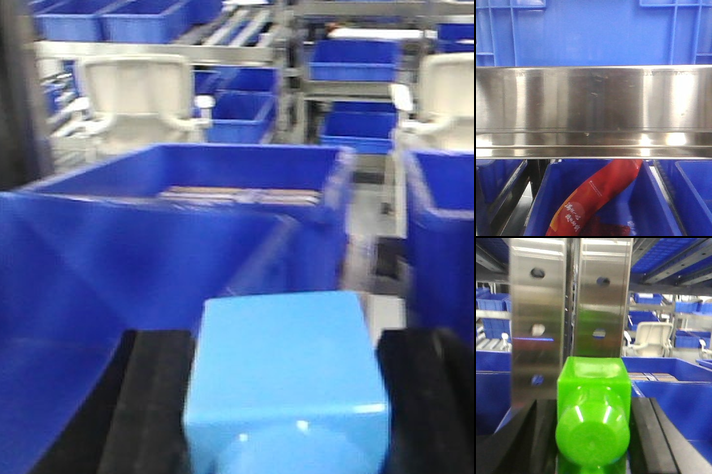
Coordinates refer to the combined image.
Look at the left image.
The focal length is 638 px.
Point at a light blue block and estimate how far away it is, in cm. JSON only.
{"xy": [285, 398], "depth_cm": 9.2}
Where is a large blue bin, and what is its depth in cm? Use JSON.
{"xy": [36, 314], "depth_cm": 66.2}
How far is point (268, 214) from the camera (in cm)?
59.2
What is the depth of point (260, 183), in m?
1.020
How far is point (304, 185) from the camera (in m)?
1.006
